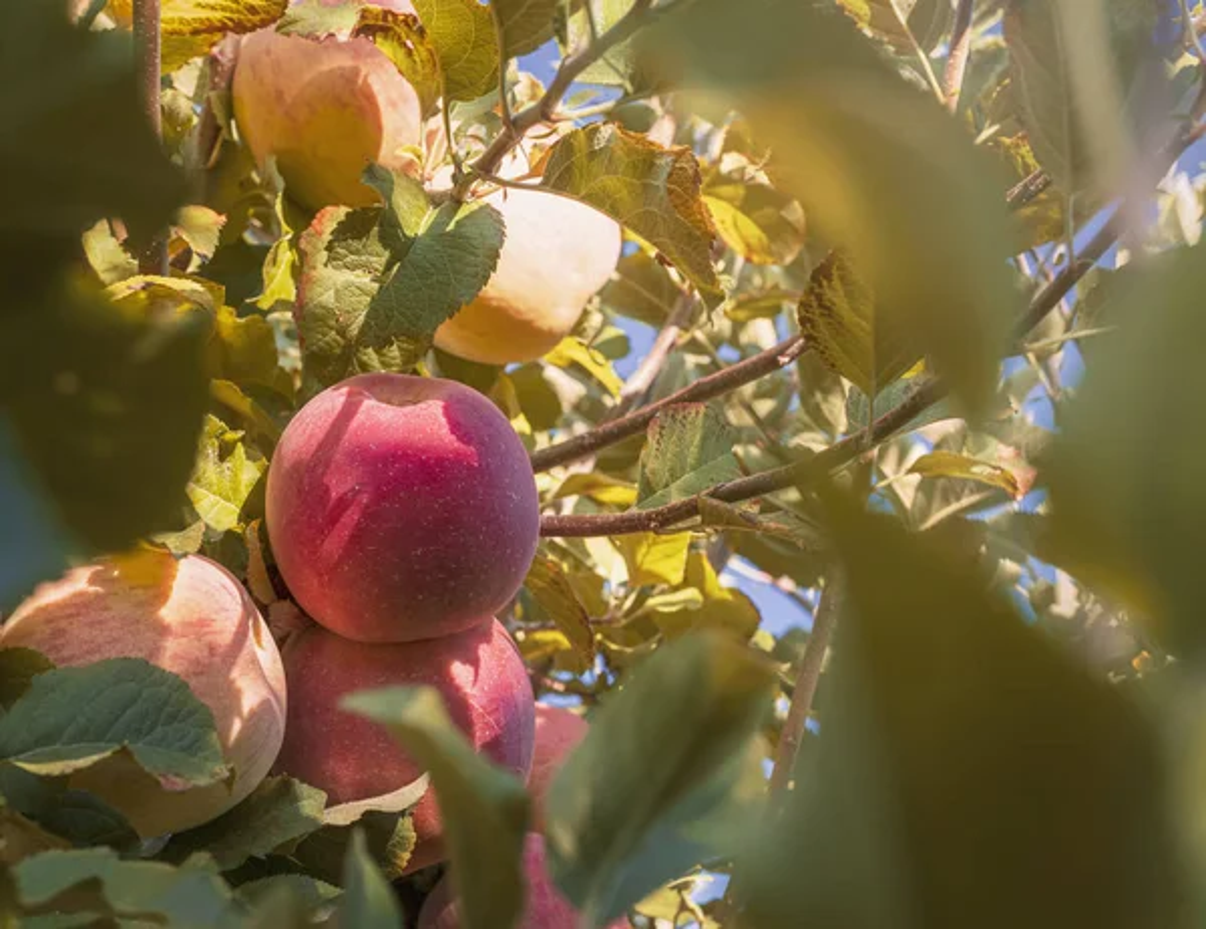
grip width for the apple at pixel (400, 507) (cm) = 7.8
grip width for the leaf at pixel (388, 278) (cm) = 4.6
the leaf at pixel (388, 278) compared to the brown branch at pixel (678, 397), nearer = leaf
